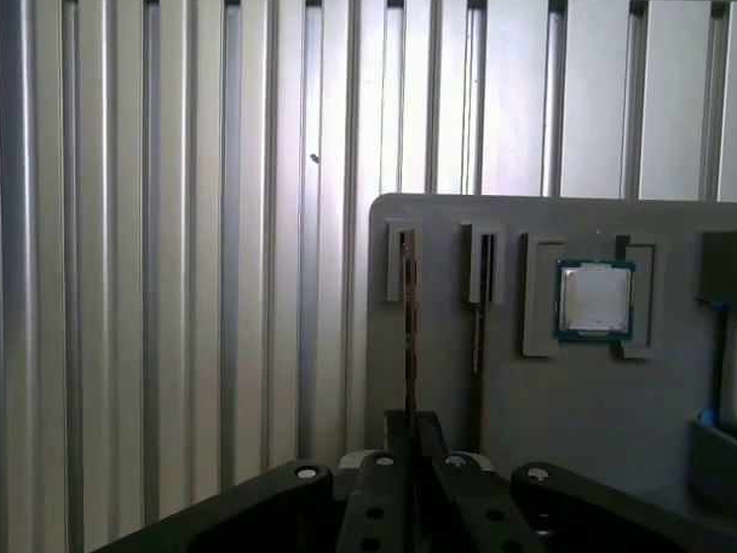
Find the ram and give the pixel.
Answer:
(412, 310)

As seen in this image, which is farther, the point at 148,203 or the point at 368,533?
the point at 148,203

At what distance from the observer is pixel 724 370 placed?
0.732 ft

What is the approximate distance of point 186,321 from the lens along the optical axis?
24.1cm

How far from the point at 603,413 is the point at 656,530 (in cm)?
16.5

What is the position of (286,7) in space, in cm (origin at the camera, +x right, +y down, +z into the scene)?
(-4.0, -13.1, 23.2)

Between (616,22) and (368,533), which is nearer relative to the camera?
(368,533)

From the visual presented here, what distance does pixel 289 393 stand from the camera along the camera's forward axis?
241 millimetres

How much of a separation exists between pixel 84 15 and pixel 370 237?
17.7cm

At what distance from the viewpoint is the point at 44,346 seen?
242 mm

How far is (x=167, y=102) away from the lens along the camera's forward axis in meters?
0.235

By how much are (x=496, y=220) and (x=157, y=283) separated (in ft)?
0.557

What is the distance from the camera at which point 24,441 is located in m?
0.245

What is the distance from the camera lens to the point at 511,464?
0.234 metres

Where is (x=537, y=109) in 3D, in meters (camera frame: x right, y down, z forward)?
(0.083, -0.082, 0.232)

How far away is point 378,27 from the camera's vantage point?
231 millimetres

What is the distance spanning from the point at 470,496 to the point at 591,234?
17.0cm

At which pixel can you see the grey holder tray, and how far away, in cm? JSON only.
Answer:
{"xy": [556, 405], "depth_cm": 23.3}
